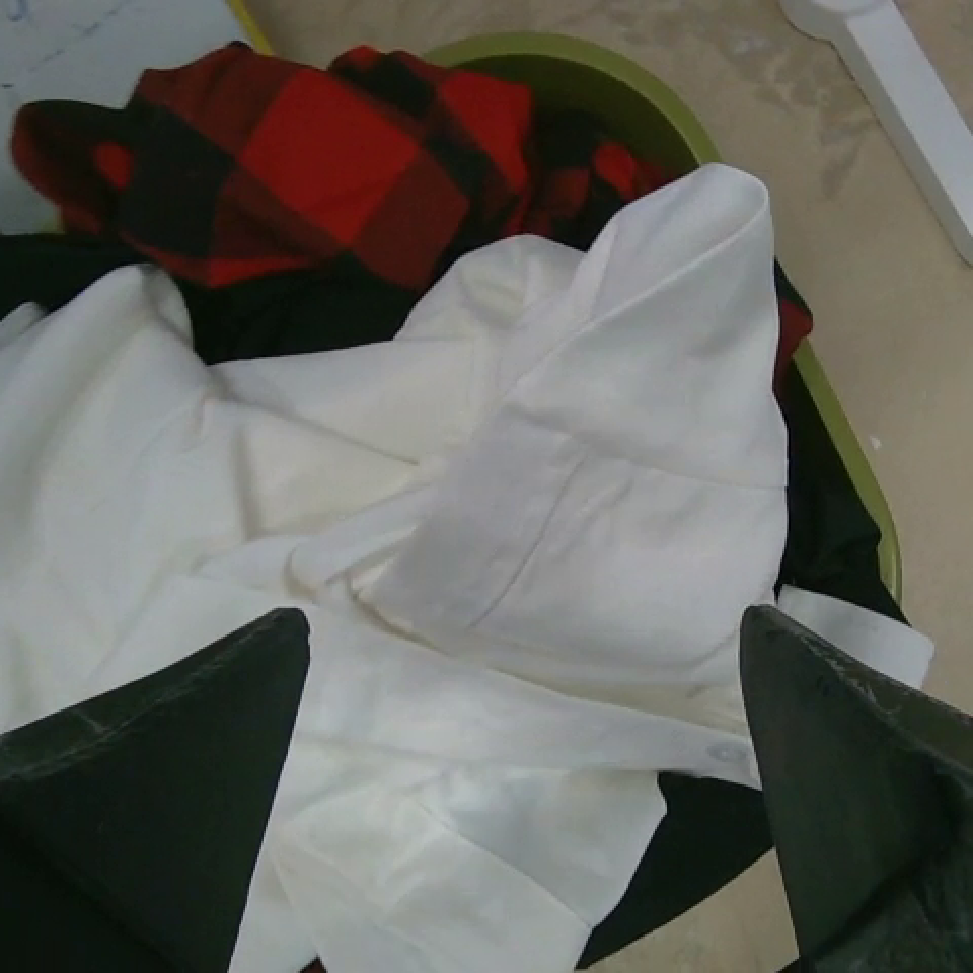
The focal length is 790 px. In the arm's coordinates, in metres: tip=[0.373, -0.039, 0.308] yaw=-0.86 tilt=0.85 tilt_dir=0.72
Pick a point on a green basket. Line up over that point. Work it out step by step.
Green basket: pixel (570, 71)
Going straight down, the gripper lands at: (530, 599)
Offset right in the picture ≈ 0.010 m
Offset up in the picture ≈ 0.173 m
Picture right, in the arm's axes = (cos(yaw), sin(yaw)) = (cos(-0.86), sin(-0.86)) = (0.652, -0.758)
Picture up, in the arm's axes = (-sin(yaw), cos(yaw)) = (0.758, 0.652)
Move = offset right × picture right + offset up × picture up = 0.010 × (0.652, -0.758) + 0.173 × (0.758, 0.652) = (0.138, 0.105) m
Target = tip + move = (0.373, -0.039) + (0.138, 0.105) = (0.511, 0.066) m
Length of the move = √(0.138² + 0.105²) = 0.173 m
Lined up to begin with (within 0.02 m)? 0.173 ≥ 0.02, so no
